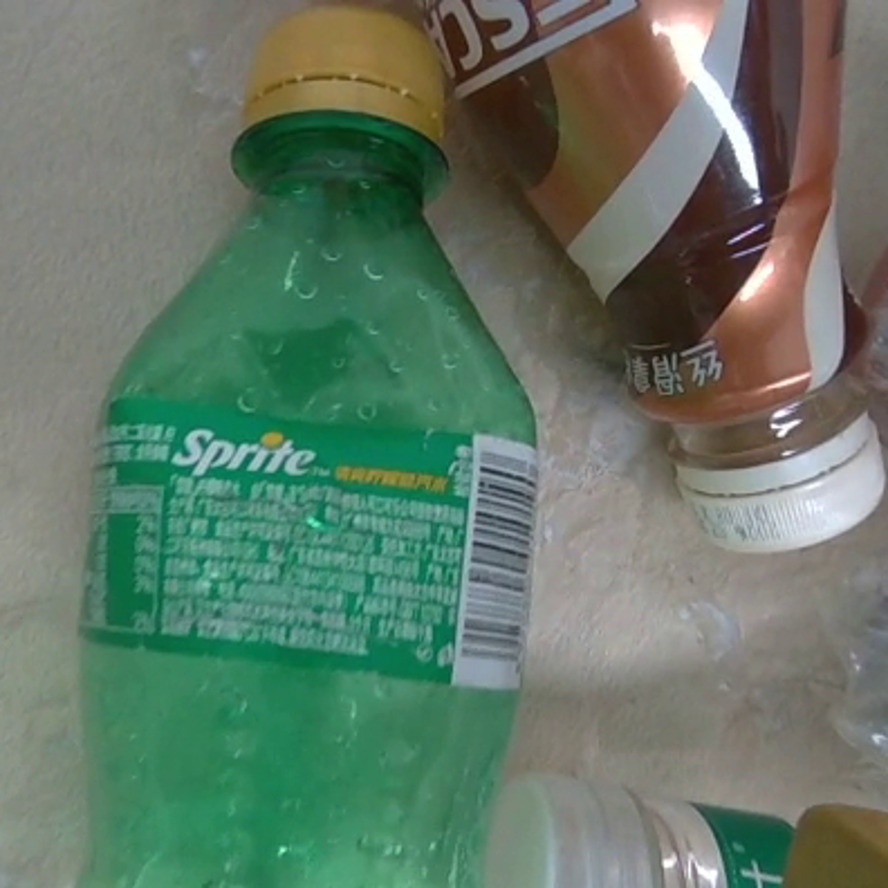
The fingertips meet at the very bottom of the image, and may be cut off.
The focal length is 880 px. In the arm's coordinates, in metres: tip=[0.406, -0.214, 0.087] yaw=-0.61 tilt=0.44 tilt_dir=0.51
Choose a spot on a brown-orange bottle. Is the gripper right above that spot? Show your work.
Brown-orange bottle: at (667, 128)
Where the gripper would land: (328, 820)
Error right in the picture ≈ 0.047 m
Error up in the picture ≈ 0.086 m
Picture right, in the arm's axes = (cos(yaw), sin(yaw)) = (cos(-0.61), sin(-0.61)) = (0.820, -0.573)
Picture up, in the arm's axes = (-sin(yaw), cos(yaw)) = (0.573, 0.820)
Move = error right × picture right + error up × picture up = 0.047 × (0.820, -0.573) + 0.086 × (0.573, 0.820) = (0.088, 0.044) m
Target = tip + move = (0.406, -0.214) + (0.088, 0.044) = (0.494, -0.170) m
Length of the move = √(0.088² + 0.044²) = 0.098 m
Lined up (within 0.02 m)? 0.098 ≥ 0.02, so no
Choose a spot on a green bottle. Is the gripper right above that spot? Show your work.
Green bottle: at (308, 604)
Where the gripper would land: (328, 820)
Error right in the picture ≈ -0.003 m
Error up in the picture ≈ 0.025 m
Picture right, in the arm's axes = (cos(yaw), sin(yaw)) = (cos(-0.61), sin(-0.61)) = (0.820, -0.573)
Picture up, in the arm's axes = (-sin(yaw), cos(yaw)) = (0.573, 0.820)
Move = error right × picture right + error up × picture up = -0.003 × (0.820, -0.573) + 0.025 × (0.573, 0.820) = (0.012, 0.022) m
Target = tip + move = (0.406, -0.214) + (0.012, 0.022) = (0.418, -0.192) m
Length of the move = √(0.012² + 0.022²) = 0.025 m
Lined up (within 0.02 m)? 0.025 ≥ 0.02, so no
